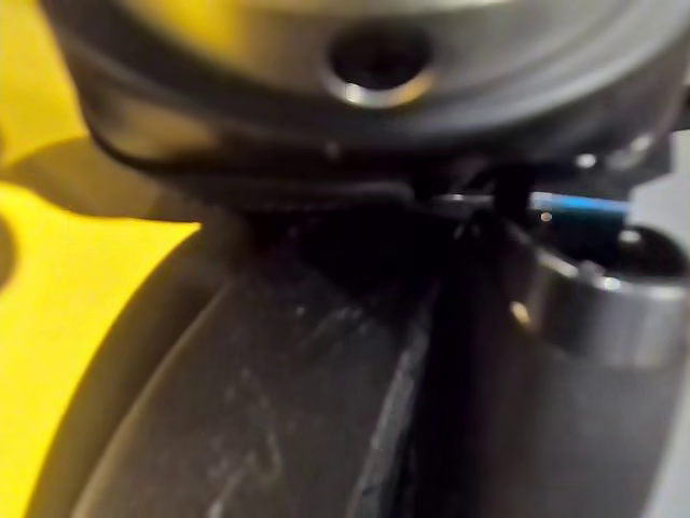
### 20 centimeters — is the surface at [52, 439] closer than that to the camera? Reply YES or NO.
YES

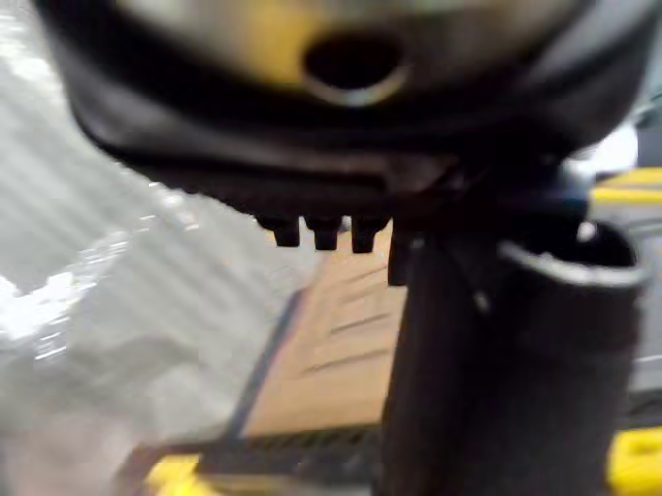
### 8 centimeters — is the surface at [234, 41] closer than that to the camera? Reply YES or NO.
YES

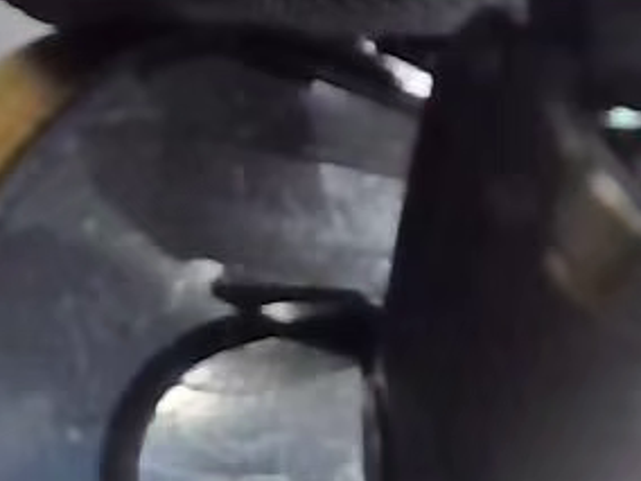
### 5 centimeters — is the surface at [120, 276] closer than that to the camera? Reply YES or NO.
NO

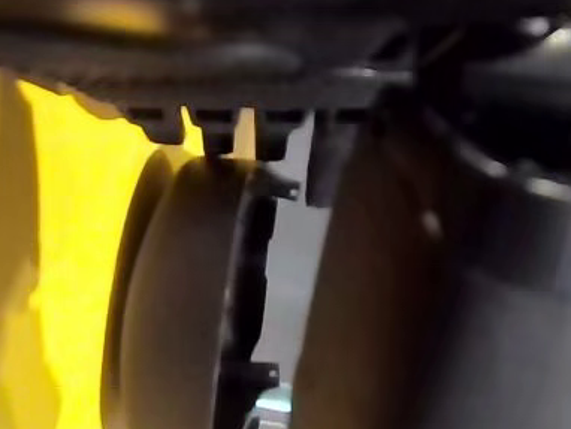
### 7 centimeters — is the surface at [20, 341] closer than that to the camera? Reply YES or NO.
NO

